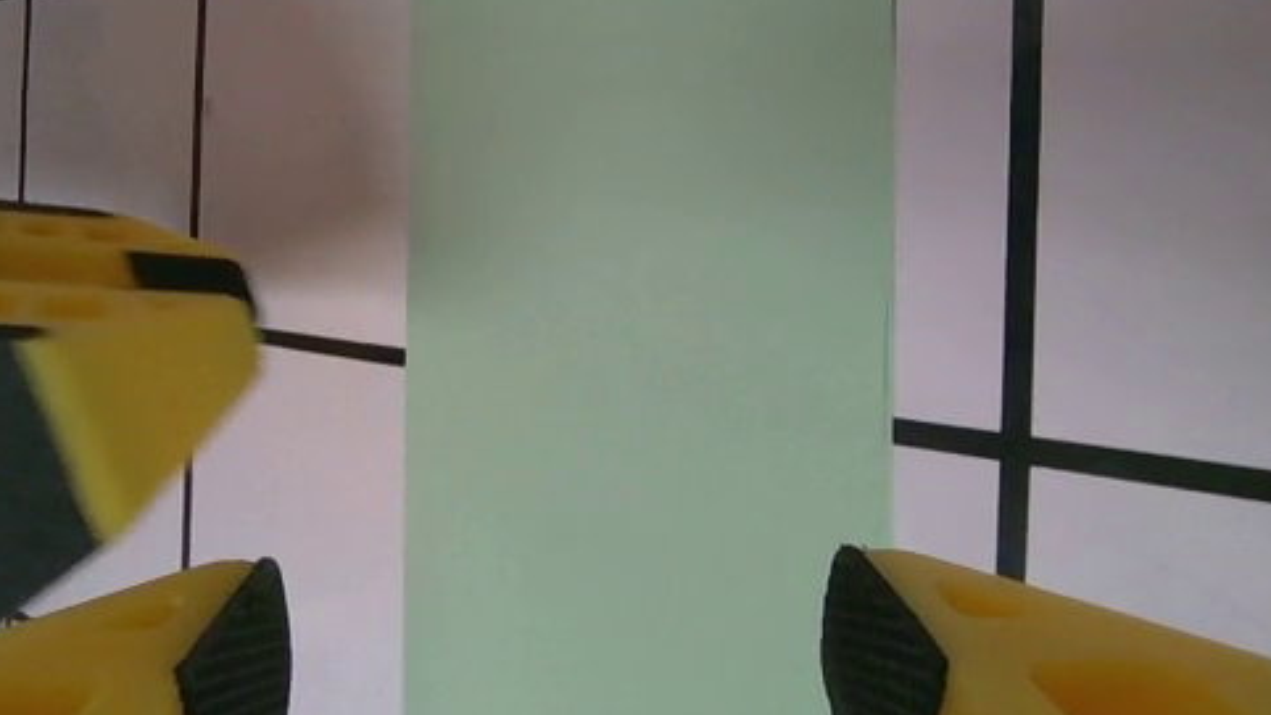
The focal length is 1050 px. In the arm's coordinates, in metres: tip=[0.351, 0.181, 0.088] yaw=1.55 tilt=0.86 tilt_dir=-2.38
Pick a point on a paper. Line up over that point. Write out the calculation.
Paper: pixel (650, 407)
Where the gripper would land: (890, 498)
Offset right in the image ≈ -0.041 m
Offset up in the image ≈ 0.012 m
Image right, in the arm's axes = (cos(yaw), sin(yaw)) = (cos(1.55), sin(1.55)) = (0.021, 1.000)
Image up, in the arm's axes = (-sin(yaw), cos(yaw)) = (-1.000, 0.021)
Move = offset right · image right + offset up · image up = -0.041 · (0.021, 1.000) + 0.012 · (-1.000, 0.021) = (-0.013, -0.041) m
Goal = tip + move = (0.351, 0.181) + (-0.013, -0.041) = (0.338, 0.140) m
Length of the move = √((-0.013)² + (-0.041)²) = 0.043 m
Lined up before moving (within 0.02 m)? 0.043 ≥ 0.02, so no
